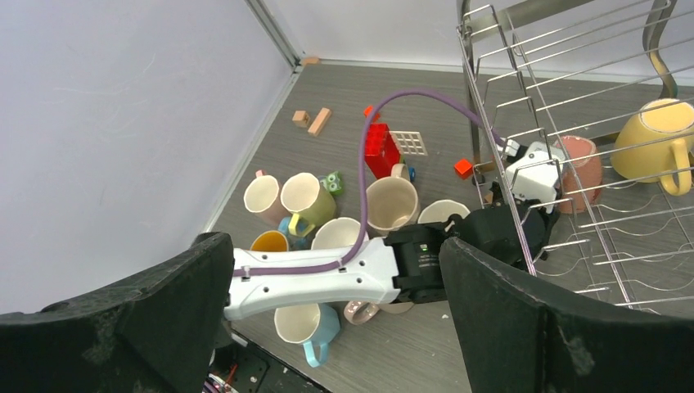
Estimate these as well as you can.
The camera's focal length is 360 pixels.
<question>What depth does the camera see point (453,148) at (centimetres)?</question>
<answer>Around 71.7 centimeters.</answer>
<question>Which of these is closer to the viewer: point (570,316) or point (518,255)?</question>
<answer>Point (570,316).</answer>
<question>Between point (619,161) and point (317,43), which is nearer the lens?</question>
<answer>Point (619,161).</answer>
